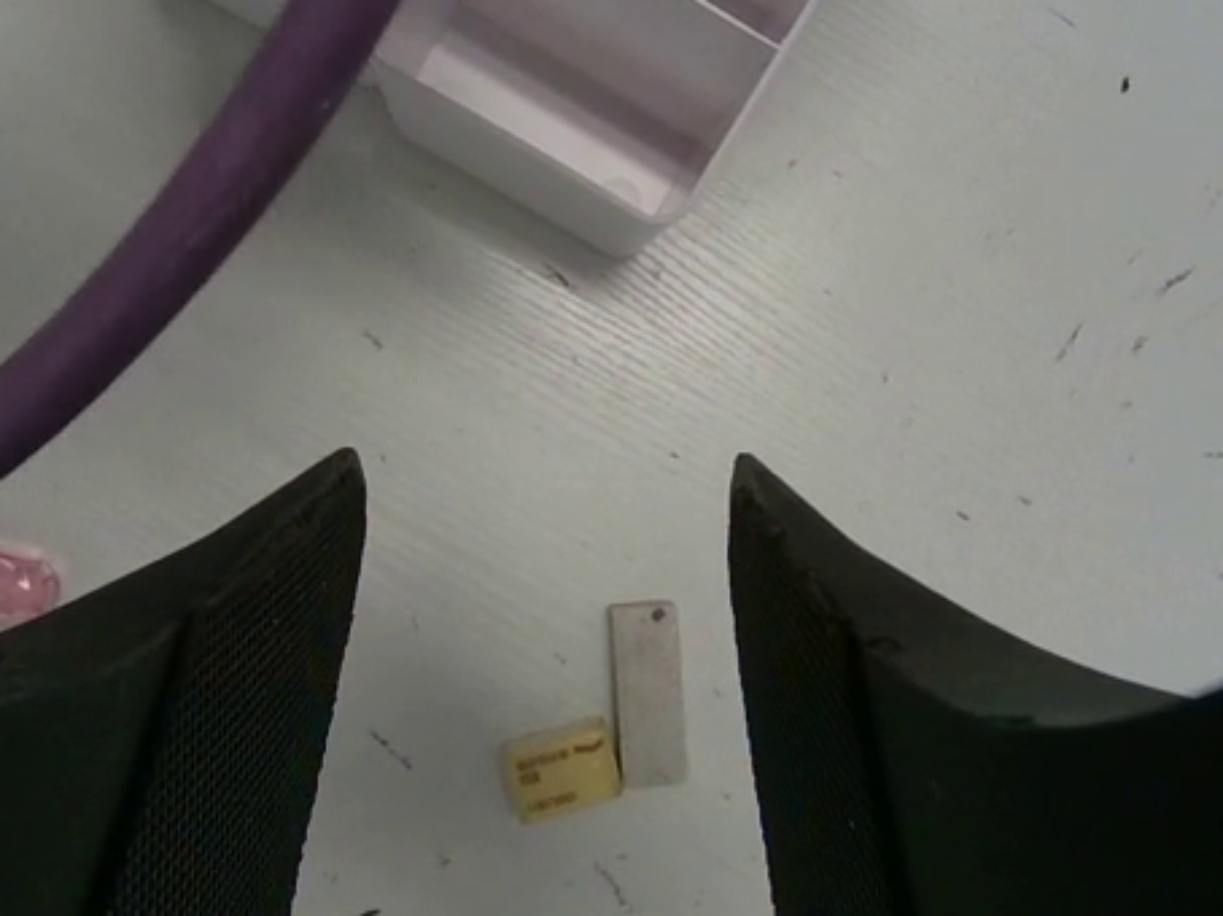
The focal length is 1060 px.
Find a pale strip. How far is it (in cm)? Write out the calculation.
Pixel: (647, 691)
Opposite edges: (641, 603), (651, 788)
Size in the image = sqrt((651 - 641)^2 + (788 - 603)^2) = 185 px
True size ≈ 5.6 cm
Distance = focal length * true size / size in the image = 1060 * 5.6 / 185 = 32.1 cm
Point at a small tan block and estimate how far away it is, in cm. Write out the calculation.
Pixel: (561, 769)
Opposite edges: (508, 784), (614, 756)
Size in the image = sqrt((614 - 508)^2 + (784 - 756)^2) = 110 px
True size ≈ 3.3 cm
Distance = focal length * true size / size in the image = 1060 * 3.3 / 110 = 31.8 cm
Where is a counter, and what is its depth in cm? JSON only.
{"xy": [1127, 238], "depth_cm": 35.4}
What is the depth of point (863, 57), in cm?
34.9
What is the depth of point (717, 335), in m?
0.34
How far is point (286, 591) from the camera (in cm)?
11.1
